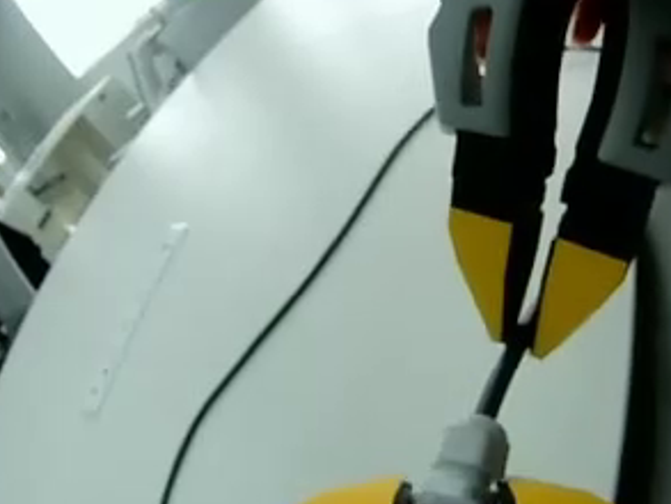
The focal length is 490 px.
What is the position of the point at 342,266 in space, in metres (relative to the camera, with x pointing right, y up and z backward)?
(0.006, -0.013, -0.430)

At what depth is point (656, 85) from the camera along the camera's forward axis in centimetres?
8.4

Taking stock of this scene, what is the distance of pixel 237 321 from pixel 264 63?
2.250ft

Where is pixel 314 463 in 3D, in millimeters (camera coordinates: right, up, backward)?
(-20, -150, -323)

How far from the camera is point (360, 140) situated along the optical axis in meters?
0.545

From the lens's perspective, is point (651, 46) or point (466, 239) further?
point (466, 239)

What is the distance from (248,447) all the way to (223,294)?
7.42 inches

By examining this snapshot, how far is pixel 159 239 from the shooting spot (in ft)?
2.301

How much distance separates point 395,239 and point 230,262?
0.216m

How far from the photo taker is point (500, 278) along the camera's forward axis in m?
0.133

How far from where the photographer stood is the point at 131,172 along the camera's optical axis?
3.388ft

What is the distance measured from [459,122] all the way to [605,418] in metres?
0.203

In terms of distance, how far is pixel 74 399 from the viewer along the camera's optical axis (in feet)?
1.945

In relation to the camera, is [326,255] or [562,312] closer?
[562,312]

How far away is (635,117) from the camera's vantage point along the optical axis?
0.293ft

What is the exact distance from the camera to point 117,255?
30.48 inches

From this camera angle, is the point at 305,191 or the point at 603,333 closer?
the point at 603,333

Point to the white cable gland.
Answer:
(461, 475)
